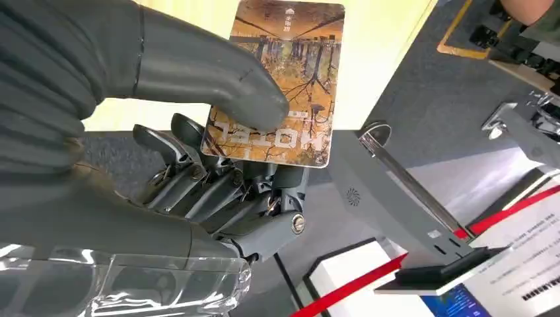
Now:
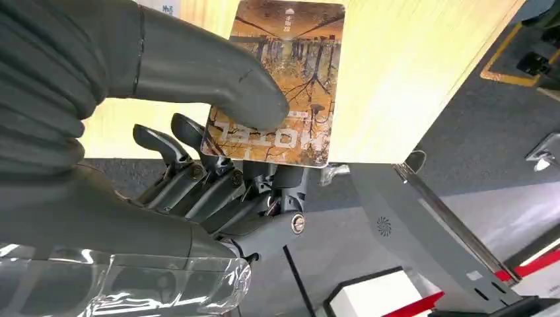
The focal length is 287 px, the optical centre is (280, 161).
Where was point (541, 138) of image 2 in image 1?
[494, 108]
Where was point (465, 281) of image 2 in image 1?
[426, 239]
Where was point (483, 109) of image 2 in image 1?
[442, 83]
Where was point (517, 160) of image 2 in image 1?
[474, 129]
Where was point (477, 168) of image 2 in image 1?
[439, 139]
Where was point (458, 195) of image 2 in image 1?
[423, 166]
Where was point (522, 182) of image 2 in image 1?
[478, 151]
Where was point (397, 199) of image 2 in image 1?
[365, 171]
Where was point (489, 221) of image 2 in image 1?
[451, 189]
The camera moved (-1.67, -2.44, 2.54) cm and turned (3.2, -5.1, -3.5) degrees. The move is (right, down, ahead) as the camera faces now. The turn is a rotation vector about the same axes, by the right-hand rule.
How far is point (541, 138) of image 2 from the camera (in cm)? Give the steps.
In image 1: (494, 108)
Lens distortion: small
With the camera's turn undone = (494, 108) rotated by (-3.2, 5.1, 3.5) degrees = (537, 136)
Disparity in x = 537 - 541 = -4 px, too small to triangulate
Depth by eye ≈ 258.4 cm
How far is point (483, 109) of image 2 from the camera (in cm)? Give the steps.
In image 1: (442, 83)
Lens distortion: small
With the camera's turn undone = (442, 83) rotated by (-3.2, 5.1, 3.5) degrees = (479, 107)
Disparity in x = 479 - 483 = -4 px, too small to triangulate
Depth by eye ≈ 190.1 cm
